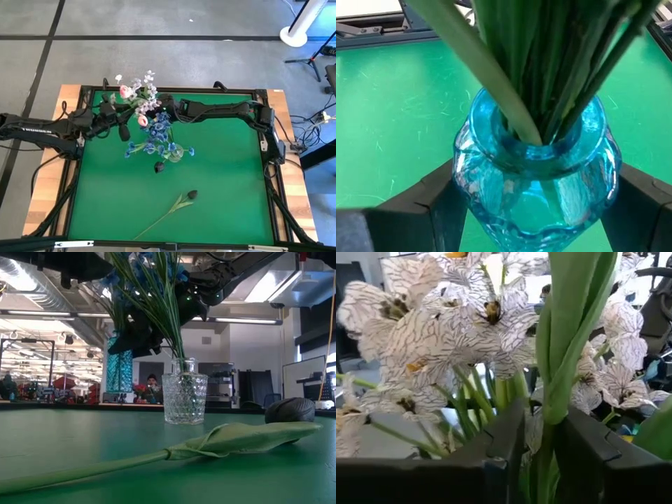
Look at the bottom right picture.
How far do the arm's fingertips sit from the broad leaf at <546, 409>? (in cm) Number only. 2
